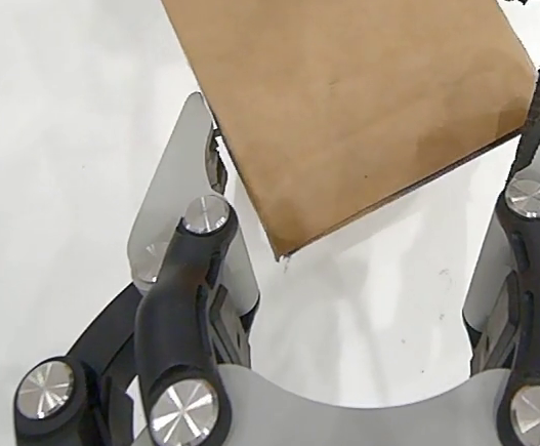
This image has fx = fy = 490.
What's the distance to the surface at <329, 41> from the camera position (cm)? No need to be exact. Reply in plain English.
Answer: In this image, the depth of the surface at <329, 41> is roughly 11 cm.
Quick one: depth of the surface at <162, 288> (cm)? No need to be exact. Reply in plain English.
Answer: The surface at <162, 288> sits 9 cm from the camera.
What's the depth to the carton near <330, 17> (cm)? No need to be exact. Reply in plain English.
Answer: From the viewpoint of this photo, the carton near <330, 17> is 11 cm away.
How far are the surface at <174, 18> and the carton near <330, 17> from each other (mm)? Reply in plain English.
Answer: The Euclidean distance from the surface at <174, 18> to the carton near <330, 17> measures 36 mm.
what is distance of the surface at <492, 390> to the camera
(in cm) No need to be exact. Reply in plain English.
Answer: Along the camera's viewing axis, the surface at <492, 390> is 7 cm out.
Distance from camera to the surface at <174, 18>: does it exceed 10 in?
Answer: no
